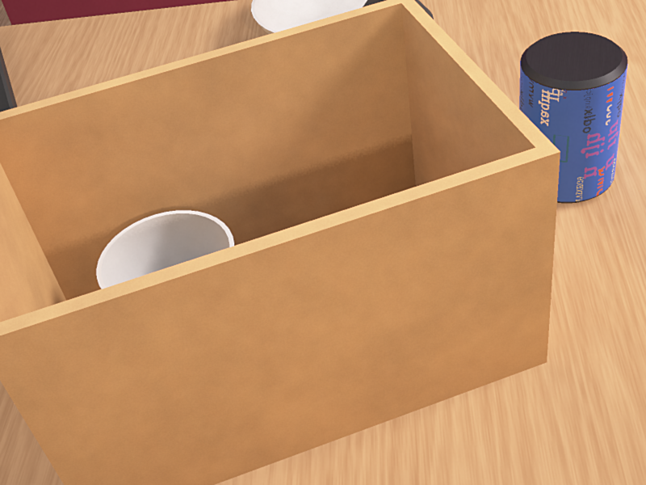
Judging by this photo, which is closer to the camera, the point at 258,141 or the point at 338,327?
the point at 338,327

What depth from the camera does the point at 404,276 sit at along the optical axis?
0.47 meters

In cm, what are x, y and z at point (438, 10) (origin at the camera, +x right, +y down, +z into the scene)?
(12.1, -24.2, 91.4)

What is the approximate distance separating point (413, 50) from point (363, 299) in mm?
206

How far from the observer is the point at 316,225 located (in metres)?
0.43

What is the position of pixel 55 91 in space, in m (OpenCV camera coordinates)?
(-0.275, -0.155, 0.897)

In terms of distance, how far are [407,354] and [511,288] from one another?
7.1cm

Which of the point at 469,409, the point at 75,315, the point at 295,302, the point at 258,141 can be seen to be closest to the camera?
the point at 75,315

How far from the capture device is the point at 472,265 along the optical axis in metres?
0.48

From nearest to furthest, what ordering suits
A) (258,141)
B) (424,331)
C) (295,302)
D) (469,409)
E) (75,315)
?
(75,315)
(295,302)
(424,331)
(469,409)
(258,141)

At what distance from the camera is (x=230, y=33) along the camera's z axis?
937 millimetres

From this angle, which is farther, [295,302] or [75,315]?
[295,302]

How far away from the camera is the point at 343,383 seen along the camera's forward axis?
509 mm

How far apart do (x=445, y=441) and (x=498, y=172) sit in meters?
0.18

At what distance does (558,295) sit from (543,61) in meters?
0.17

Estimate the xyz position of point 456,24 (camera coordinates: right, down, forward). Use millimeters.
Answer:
(136, -221, 888)

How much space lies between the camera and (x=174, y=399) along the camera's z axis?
0.47 metres

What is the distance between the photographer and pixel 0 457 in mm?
566

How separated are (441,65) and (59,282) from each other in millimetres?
315

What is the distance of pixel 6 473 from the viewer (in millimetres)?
556

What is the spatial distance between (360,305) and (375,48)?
21.2cm

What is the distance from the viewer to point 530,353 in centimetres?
55.1

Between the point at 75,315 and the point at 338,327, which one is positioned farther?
the point at 338,327
